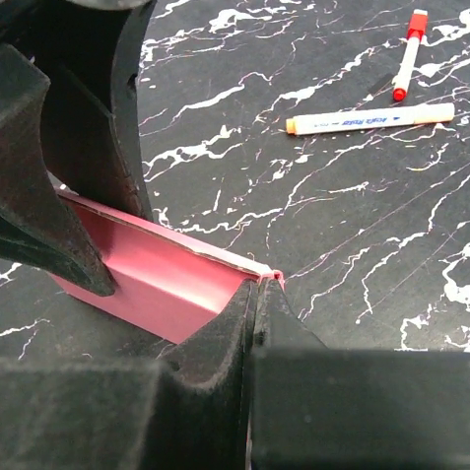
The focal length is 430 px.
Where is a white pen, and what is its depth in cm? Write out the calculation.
Location: (426, 112)
Edge pixels: (285, 126), (454, 111)
Size in the image = sqrt((454 - 285)^2 + (126 - 111)^2) = 170 px
True size ≈ 12.3 cm
Depth = focal length * true size / size in the image = 430 * 12.3 / 170 = 31.1 cm
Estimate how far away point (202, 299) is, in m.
0.158
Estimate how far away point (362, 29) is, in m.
0.379
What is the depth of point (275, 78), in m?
0.344
